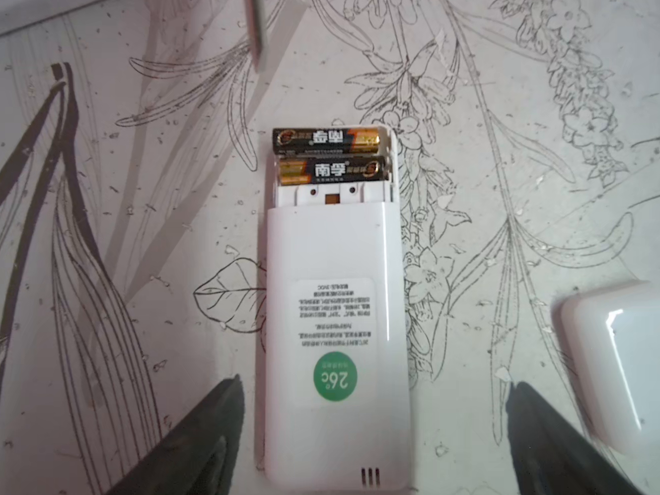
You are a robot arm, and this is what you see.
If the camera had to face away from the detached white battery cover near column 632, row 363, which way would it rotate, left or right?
left
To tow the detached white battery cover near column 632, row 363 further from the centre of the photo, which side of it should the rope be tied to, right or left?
right
